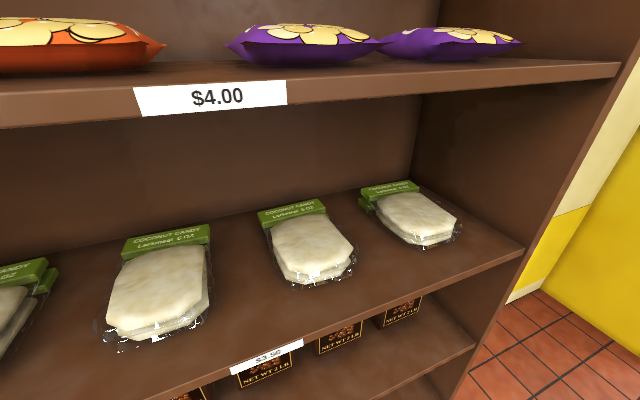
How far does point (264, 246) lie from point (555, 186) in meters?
0.495

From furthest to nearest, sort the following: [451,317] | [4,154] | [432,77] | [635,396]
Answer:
[635,396]
[451,317]
[4,154]
[432,77]

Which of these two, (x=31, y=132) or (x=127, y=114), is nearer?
(x=127, y=114)

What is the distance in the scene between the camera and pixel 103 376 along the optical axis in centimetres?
29.2

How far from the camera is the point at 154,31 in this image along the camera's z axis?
384 millimetres

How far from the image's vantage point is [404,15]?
20.35 inches

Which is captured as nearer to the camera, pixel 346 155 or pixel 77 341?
pixel 77 341

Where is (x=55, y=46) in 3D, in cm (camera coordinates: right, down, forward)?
(-18.0, -10.5, 17.7)

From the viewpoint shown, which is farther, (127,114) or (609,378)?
(609,378)

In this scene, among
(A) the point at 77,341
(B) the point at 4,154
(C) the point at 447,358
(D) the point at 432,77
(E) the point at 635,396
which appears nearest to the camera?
(D) the point at 432,77

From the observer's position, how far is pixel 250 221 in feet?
1.806

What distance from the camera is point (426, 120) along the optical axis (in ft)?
2.069

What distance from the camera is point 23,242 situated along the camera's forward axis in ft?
1.460

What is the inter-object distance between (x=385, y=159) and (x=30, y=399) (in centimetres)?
69.6

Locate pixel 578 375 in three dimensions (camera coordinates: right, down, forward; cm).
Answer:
(130.7, 88.7, 131.0)

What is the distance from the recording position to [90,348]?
0.319 meters

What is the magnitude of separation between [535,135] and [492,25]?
20.6cm

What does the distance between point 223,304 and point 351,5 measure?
0.549 m

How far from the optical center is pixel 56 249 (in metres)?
0.470

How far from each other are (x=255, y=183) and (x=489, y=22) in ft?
1.729

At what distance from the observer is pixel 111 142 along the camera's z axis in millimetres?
427

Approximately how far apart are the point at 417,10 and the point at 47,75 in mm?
592

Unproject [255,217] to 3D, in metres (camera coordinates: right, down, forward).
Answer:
(-0.140, 0.038, 0.563)
